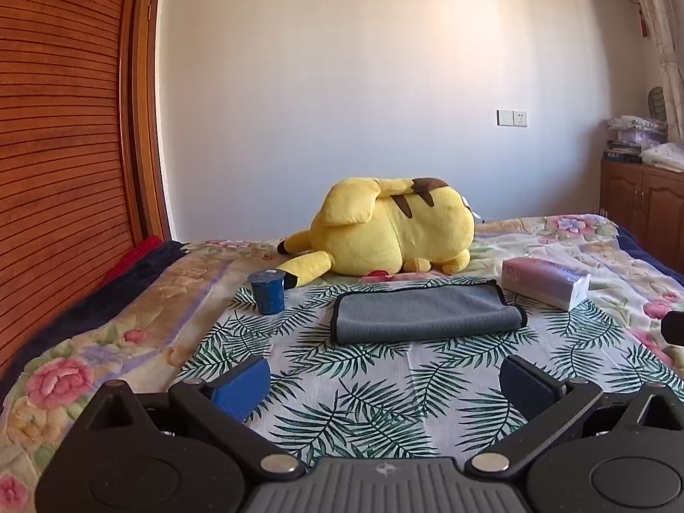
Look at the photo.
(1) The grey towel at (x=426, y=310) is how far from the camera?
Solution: 569 mm.
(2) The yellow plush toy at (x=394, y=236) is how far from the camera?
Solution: 793 mm.
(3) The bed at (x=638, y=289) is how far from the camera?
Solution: 659 mm.
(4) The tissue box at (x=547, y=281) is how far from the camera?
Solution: 578 mm.
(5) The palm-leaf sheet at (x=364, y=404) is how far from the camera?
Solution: 379 mm.
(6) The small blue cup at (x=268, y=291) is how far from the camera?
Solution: 580 mm.
